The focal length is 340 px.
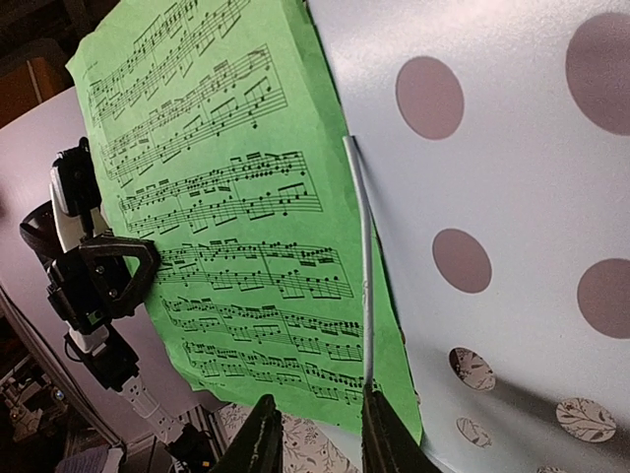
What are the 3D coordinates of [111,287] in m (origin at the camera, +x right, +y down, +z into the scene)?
(-0.158, 0.041, 0.223)

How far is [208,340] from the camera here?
213mm

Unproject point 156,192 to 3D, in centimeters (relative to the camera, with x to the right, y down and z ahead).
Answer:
(-9.4, -2.4, 18.0)

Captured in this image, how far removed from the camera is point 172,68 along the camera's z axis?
13.4 cm

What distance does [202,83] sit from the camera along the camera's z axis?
126 millimetres

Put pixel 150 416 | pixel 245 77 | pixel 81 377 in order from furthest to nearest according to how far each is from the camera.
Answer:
pixel 81 377
pixel 150 416
pixel 245 77

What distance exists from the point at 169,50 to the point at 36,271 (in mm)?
801

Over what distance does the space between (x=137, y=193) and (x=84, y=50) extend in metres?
0.11

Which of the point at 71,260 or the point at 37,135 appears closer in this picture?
the point at 71,260

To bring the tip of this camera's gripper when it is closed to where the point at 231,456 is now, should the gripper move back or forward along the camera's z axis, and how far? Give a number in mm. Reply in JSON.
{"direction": "back", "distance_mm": 33}

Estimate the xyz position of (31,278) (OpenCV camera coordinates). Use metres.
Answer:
(-0.699, 0.107, 0.608)

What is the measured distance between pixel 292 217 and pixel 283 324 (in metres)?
0.06

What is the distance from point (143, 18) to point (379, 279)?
169 mm

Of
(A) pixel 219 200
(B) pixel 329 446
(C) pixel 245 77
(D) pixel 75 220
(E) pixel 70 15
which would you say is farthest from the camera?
(E) pixel 70 15

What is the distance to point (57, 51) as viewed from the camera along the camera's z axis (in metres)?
1.82

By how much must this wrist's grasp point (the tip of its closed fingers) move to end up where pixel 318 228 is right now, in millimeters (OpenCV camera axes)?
(-1, -55, 31)

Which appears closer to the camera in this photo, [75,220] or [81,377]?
[75,220]

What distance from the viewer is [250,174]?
133mm

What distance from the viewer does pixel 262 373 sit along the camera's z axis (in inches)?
7.77

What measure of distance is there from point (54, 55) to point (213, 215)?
296.9 cm

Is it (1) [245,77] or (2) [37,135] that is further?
(2) [37,135]

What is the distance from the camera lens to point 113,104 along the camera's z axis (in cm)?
17.0

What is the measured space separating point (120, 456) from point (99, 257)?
876 millimetres

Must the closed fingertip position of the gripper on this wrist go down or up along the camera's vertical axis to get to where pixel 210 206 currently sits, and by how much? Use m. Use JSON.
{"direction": "up", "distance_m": 0.066}

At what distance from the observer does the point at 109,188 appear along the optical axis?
202 mm

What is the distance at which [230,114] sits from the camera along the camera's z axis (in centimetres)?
12.5

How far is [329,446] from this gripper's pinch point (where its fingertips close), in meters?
0.68
